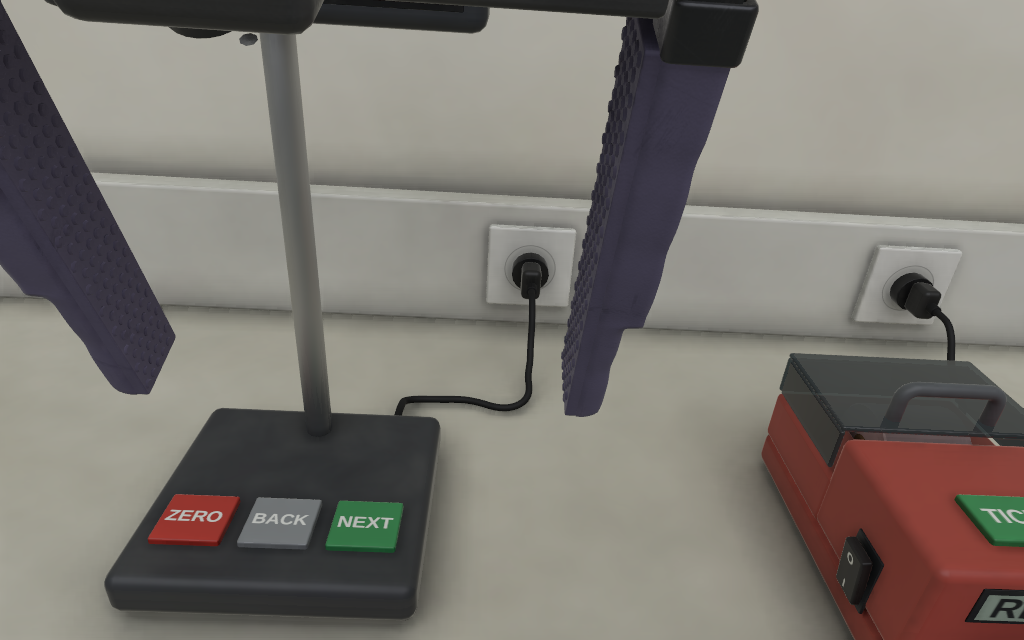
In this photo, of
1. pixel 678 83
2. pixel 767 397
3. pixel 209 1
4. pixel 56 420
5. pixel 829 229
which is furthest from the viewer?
pixel 829 229

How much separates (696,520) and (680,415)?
0.122m

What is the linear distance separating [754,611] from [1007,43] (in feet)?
1.854

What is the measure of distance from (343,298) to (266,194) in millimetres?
125

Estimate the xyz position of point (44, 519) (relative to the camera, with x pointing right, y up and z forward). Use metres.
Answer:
(-0.302, -0.129, 0.421)

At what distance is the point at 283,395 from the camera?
0.552 m

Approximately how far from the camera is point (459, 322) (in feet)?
2.228

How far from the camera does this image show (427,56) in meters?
0.598

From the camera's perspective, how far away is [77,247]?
16.4 cm

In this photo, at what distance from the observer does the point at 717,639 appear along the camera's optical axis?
0.374 meters

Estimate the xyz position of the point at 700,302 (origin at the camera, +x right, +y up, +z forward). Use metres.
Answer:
(0.195, 0.018, 0.673)

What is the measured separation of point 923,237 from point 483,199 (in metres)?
0.433

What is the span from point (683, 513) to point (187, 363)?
44.2 centimetres

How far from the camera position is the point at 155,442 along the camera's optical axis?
49.1 centimetres

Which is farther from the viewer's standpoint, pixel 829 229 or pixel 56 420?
pixel 829 229

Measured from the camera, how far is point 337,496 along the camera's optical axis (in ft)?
1.346

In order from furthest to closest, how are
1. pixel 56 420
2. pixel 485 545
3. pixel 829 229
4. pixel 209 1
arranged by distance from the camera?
pixel 829 229
pixel 56 420
pixel 485 545
pixel 209 1

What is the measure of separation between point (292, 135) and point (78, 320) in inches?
8.29

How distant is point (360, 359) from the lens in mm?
607

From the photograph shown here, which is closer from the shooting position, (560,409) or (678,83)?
(678,83)

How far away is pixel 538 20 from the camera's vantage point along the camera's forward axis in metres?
0.584

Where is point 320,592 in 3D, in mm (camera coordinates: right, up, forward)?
(-104, -148, 353)

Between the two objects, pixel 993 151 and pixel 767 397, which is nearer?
pixel 767 397
